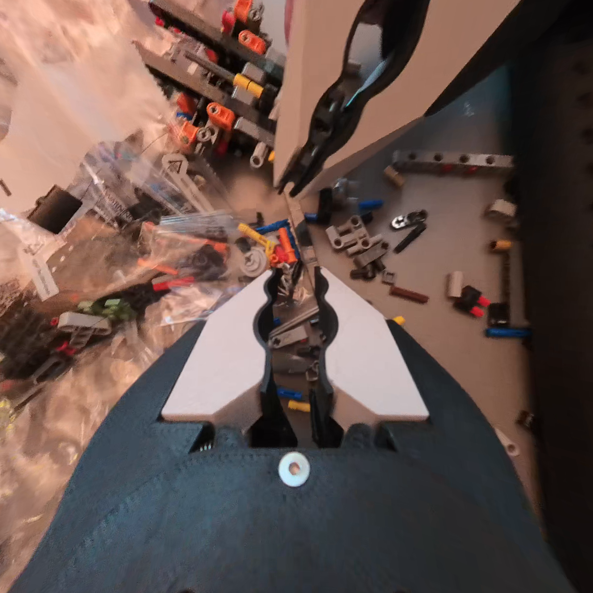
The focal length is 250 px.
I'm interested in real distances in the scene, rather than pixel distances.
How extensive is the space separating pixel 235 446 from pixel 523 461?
18.7 cm

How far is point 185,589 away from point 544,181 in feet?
0.741

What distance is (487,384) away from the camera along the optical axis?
0.506 feet

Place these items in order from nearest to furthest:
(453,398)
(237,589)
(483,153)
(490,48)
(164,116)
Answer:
(237,589) < (453,398) < (490,48) < (164,116) < (483,153)

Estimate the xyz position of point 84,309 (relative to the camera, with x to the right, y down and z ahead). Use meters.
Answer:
(-0.119, 0.007, 0.140)

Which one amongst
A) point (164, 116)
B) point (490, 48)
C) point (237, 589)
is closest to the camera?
point (237, 589)

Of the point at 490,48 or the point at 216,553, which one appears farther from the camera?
the point at 490,48

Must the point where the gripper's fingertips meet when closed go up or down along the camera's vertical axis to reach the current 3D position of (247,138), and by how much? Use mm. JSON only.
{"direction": "up", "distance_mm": 82}

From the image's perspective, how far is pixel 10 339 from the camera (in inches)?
5.20

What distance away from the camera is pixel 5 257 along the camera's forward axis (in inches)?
5.26

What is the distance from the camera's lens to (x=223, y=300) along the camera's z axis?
0.156 meters

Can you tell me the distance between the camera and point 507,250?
0.158 metres

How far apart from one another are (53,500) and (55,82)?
23.6cm

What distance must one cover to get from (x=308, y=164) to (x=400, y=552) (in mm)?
126

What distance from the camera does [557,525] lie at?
0.435ft

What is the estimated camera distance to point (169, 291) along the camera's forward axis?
0.506 ft

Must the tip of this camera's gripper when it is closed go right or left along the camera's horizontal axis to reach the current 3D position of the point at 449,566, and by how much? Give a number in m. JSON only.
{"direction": "right", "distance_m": 0.023}

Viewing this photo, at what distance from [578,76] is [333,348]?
0.223 meters

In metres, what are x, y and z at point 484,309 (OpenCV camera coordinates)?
(0.120, 0.009, 0.159)

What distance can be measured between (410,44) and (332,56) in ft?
0.091

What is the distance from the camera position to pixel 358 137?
0.339 feet

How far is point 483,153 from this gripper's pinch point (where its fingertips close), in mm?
151

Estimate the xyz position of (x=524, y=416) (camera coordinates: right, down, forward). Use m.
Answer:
(0.134, 0.071, 0.147)

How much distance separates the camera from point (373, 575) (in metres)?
0.037

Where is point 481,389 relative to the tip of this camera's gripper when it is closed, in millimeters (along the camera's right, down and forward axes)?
(114, 73, 3)

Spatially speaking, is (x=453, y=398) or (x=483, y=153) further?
(x=483, y=153)
